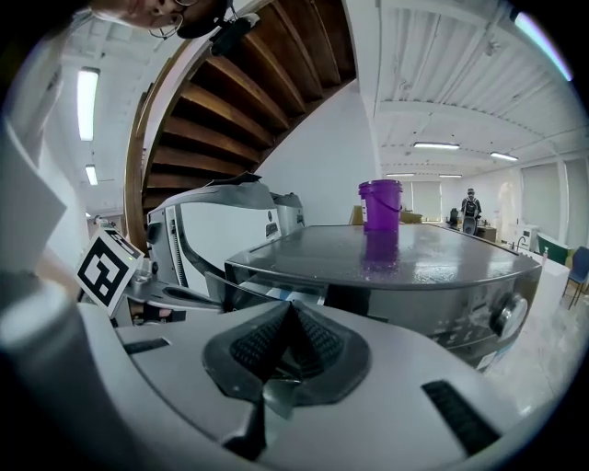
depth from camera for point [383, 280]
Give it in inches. About 5.7 in.
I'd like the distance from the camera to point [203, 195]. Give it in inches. About 18.0 in.
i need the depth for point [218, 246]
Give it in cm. About 46.7 cm.
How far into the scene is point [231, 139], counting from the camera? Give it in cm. About 119.7 cm.
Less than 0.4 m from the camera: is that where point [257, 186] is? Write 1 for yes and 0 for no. 0
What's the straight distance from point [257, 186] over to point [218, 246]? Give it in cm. About 32.0 cm.
